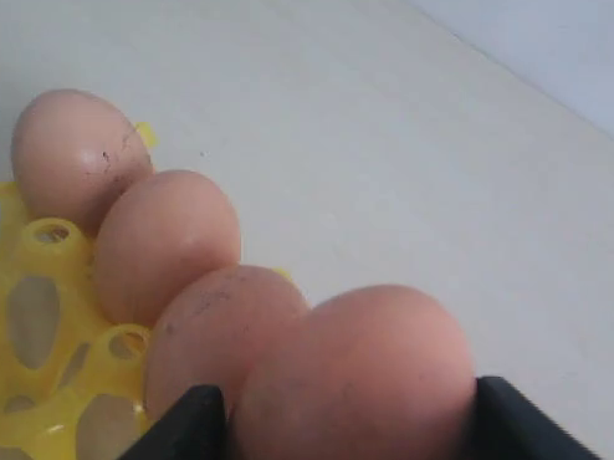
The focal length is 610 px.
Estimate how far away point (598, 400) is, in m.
0.24
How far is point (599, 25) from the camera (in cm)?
35.9
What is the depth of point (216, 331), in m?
0.14
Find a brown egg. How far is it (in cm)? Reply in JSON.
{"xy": [348, 424], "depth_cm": 9.1}
